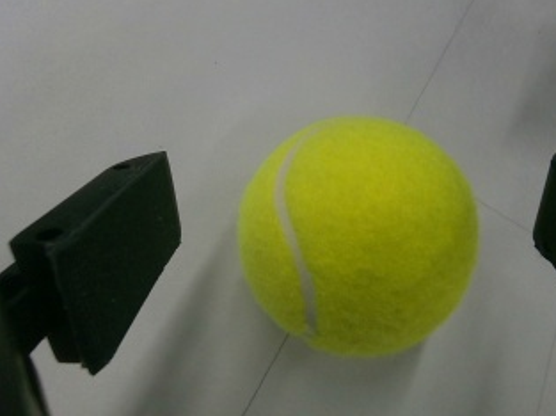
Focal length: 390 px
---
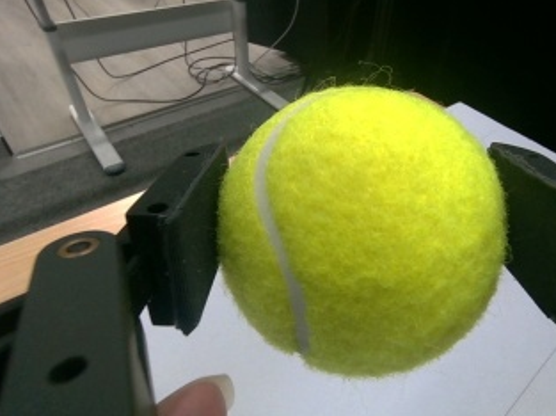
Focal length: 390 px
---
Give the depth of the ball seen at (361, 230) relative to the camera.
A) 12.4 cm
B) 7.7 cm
B
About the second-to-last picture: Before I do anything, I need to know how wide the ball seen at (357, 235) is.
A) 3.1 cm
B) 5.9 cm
B
